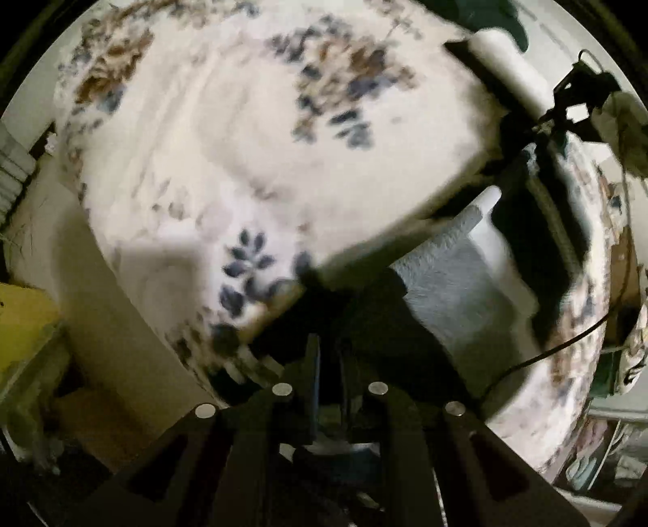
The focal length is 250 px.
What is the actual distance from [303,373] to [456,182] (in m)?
0.18

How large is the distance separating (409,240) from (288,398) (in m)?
0.13

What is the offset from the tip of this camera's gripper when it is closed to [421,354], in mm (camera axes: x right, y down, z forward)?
(60, 15, 9)

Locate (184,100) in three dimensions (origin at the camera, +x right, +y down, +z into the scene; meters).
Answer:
(-0.125, -0.156, 0.155)

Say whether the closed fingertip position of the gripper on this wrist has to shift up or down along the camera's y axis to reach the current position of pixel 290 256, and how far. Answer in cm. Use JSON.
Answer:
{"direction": "up", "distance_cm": 4.6}

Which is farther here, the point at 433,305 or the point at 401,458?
the point at 433,305

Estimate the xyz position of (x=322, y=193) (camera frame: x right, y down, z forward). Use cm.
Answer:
(-0.1, -5.5, 16.4)

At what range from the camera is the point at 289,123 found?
163mm

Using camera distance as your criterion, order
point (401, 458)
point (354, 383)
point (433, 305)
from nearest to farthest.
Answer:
1. point (401, 458)
2. point (354, 383)
3. point (433, 305)

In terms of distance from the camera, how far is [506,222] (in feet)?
0.49

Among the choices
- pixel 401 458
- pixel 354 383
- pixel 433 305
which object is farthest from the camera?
pixel 433 305

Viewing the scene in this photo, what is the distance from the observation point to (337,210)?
0.16 meters

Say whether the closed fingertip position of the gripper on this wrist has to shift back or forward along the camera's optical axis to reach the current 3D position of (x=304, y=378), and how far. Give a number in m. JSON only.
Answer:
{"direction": "back", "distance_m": 0.052}

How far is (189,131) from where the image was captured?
0.525 feet

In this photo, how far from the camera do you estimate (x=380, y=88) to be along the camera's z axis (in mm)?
174

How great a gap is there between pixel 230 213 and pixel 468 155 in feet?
0.66

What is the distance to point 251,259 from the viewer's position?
159mm

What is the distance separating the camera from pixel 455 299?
149 mm

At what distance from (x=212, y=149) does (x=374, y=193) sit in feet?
0.42

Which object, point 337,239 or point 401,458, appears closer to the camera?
point 401,458

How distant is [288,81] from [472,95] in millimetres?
186

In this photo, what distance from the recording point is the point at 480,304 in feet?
0.49

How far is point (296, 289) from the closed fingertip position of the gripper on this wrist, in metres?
0.04

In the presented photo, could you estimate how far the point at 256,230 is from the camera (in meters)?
0.16

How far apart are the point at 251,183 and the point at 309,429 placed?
0.16 m

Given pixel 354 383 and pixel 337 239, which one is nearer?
pixel 354 383

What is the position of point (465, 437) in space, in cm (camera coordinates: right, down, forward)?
(3.7, 4.2, 4.7)
